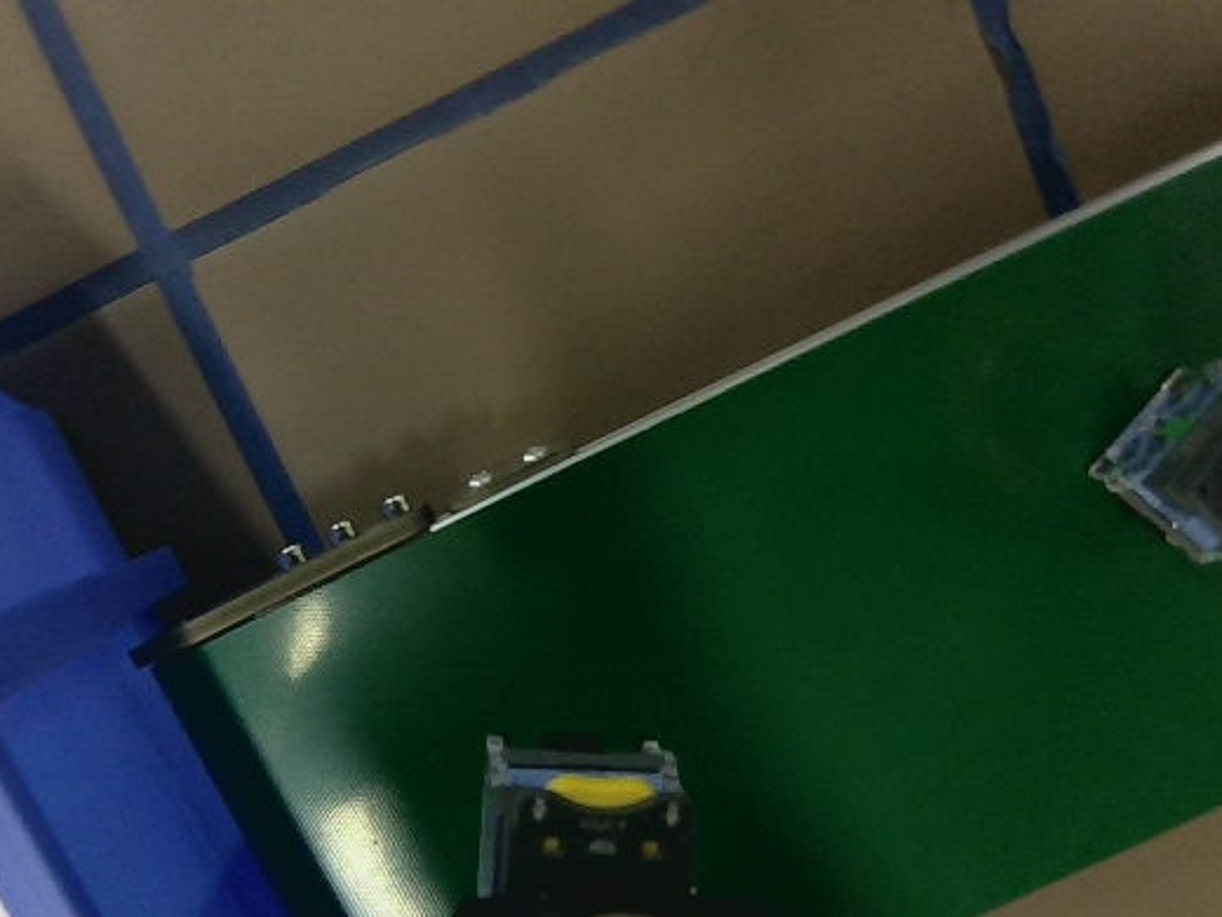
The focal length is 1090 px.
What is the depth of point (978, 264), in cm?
25.2
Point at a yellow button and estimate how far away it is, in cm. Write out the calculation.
Pixel: (600, 793)
Edge pixels: (548, 790), (651, 797)
Size in pixels = sqrt((651 - 548)^2 + (797 - 790)^2) = 103 px
Physical size: about 1.5 cm
Distance from the camera = focal length * physical size / size in pixels = 1090 * 1.5 / 103 = 15.9 cm
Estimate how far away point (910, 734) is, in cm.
26.4
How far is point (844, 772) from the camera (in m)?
0.266
